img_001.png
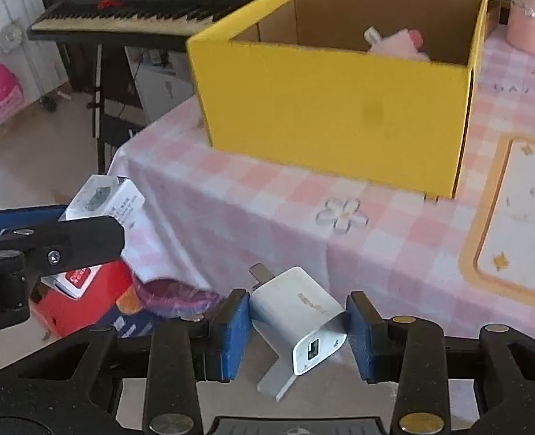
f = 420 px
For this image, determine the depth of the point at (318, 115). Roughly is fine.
331 mm
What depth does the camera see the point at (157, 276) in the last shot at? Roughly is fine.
601 mm
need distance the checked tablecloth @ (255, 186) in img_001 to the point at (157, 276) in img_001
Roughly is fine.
296 mm
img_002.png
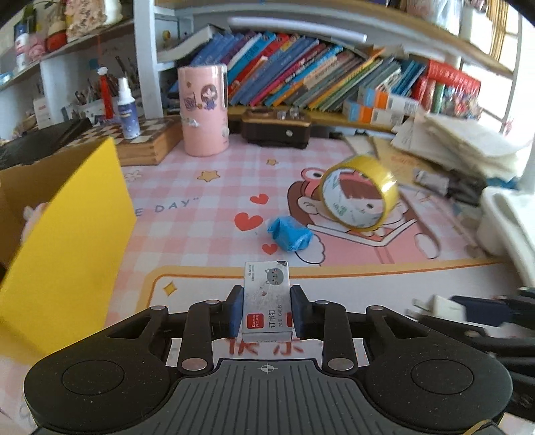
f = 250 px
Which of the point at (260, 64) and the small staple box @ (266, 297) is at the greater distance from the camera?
The point at (260, 64)
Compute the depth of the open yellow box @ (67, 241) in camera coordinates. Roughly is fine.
144 mm
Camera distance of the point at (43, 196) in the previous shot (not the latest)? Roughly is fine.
1701 mm
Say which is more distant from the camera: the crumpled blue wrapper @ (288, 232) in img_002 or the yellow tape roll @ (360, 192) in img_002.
The yellow tape roll
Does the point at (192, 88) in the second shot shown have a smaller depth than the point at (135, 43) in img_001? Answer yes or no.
Yes
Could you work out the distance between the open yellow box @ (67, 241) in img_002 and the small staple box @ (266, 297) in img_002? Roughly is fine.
155 mm
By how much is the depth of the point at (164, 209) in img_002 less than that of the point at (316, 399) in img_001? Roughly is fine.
630 mm
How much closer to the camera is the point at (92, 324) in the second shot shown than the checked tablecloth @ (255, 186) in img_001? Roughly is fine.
210 mm
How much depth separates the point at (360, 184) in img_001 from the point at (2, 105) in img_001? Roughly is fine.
1671 mm
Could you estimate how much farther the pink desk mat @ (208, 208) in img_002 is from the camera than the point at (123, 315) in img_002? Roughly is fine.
120 mm
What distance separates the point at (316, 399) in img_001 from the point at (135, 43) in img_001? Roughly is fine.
883 mm
